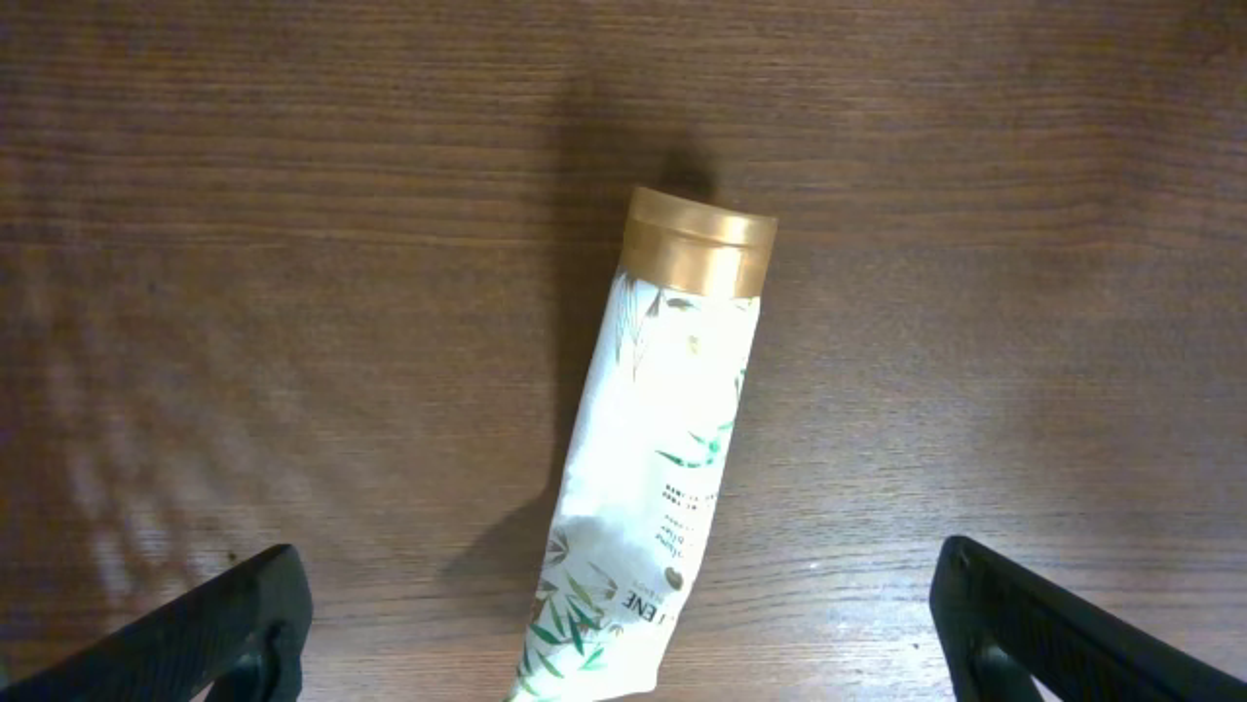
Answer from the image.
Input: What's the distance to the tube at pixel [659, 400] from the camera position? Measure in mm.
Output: 204 mm
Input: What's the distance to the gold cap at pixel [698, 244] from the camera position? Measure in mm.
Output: 185 mm
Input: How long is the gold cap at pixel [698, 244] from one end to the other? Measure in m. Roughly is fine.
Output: 0.04 m
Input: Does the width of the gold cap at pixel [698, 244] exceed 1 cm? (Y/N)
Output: Y
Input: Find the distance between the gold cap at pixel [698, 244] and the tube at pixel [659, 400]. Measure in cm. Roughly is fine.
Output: 5 cm
